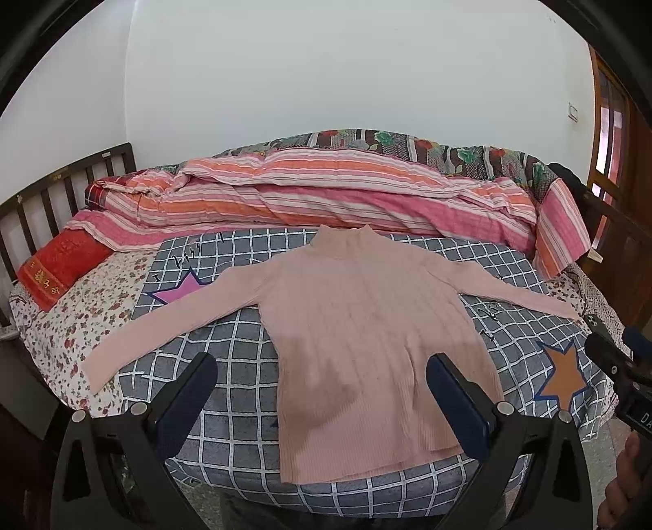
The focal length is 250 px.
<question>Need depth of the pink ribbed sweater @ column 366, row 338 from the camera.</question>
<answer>14.0 inches</answer>
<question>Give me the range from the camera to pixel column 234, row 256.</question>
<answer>21.8 inches</answer>
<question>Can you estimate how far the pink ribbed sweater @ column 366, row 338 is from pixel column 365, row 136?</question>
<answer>24.1 inches</answer>
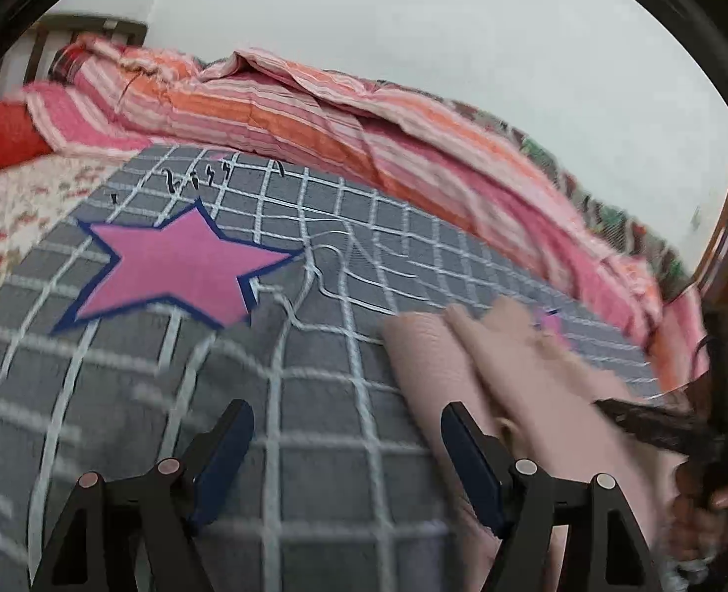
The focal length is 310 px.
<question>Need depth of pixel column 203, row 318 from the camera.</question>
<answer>5.5 inches</answer>
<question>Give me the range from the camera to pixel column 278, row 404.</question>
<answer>4.6 inches</answer>
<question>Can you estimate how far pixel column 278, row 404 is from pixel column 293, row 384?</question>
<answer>0.5 inches</answer>
